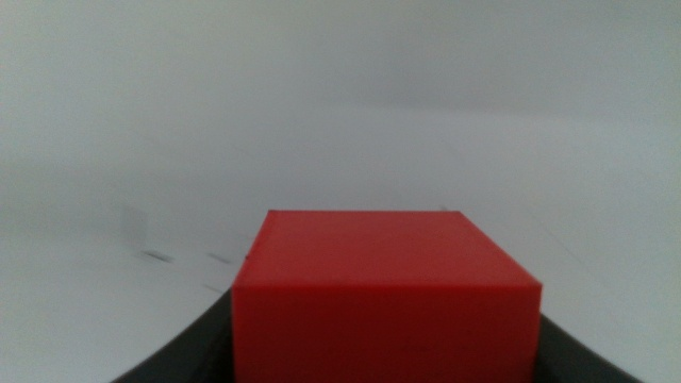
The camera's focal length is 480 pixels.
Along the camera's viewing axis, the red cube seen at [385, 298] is 9.3 cm out.
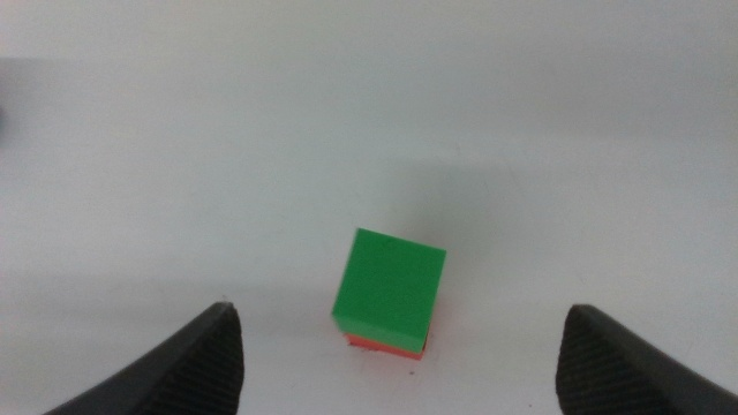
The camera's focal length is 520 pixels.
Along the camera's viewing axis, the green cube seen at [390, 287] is 27.7 cm out.
